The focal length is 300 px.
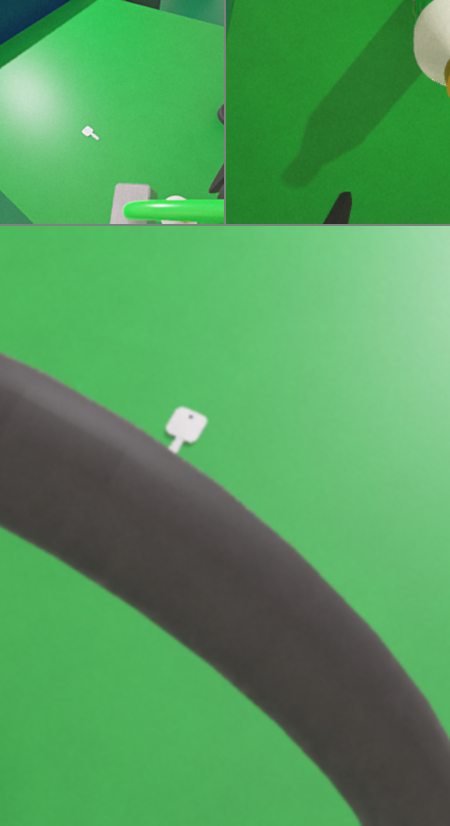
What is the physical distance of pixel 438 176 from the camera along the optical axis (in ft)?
1.27

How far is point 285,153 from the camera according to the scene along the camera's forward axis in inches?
16.08

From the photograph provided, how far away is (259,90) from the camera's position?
0.36 metres

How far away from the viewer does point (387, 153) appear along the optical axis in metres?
0.38
